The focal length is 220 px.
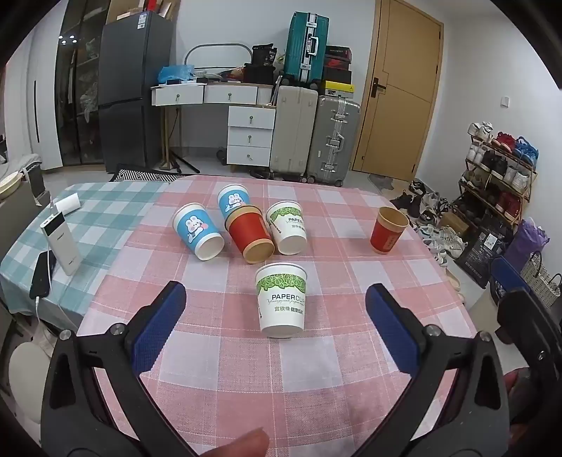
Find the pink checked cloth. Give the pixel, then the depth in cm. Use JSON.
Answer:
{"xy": [245, 369], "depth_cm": 21.8}

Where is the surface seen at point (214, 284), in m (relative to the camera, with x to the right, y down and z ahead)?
(-0.097, 0.099, 0.323)

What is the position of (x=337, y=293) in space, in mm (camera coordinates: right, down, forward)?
(102, 120, 336)

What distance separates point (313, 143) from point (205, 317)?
161.6cm

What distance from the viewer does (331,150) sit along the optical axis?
5.358ft

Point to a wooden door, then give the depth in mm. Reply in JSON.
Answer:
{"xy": [404, 87], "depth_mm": 1764}

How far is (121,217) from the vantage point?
21.78 inches

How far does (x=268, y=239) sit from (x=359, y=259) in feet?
0.641

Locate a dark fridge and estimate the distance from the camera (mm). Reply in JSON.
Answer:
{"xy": [131, 87], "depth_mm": 1202}

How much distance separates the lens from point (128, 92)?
121.8cm

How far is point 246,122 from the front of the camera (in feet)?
4.982

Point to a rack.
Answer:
(498, 168)

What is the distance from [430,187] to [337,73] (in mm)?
1779

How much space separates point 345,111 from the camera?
1.458 m

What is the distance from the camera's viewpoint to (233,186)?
0.449 metres

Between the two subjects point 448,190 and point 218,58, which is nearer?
point 218,58

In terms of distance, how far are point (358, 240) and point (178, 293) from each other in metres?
0.434

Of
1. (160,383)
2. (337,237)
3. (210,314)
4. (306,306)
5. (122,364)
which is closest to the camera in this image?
(122,364)

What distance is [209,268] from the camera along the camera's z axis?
1.143 ft

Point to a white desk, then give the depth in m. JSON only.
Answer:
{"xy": [224, 95], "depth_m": 1.385}

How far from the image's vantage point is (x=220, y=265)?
1.173 ft

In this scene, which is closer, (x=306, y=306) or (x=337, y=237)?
(x=306, y=306)
